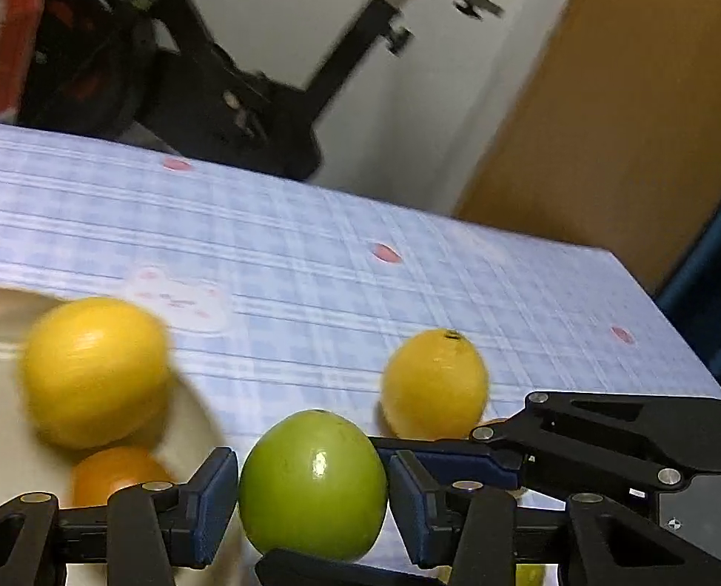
Depth reading at the spot at pixel (222, 126)?
Answer: roughly 103.1 centimetres
What is the direct line distance between the spot at pixel (152, 389) and the spot at pixel (222, 126)?
Answer: roughly 93.4 centimetres
What distance separates the spot at pixel (696, 124) from the camera?
Answer: roughly 60.2 centimetres
Give me the depth of the spot at pixel (337, 89).
Answer: roughly 98.3 centimetres
i need the depth for the spot at pixel (445, 535)
Answer: roughly 10.3 centimetres
How far apart, point to point, are the spot at pixel (337, 89) and the spot at pixel (445, 535)?
Answer: roughly 98.0 centimetres
The spot at pixel (712, 320) — depth?
Answer: roughly 67.6 centimetres
distance from camera to the spot at pixel (352, 536)?
Answer: roughly 13.8 centimetres
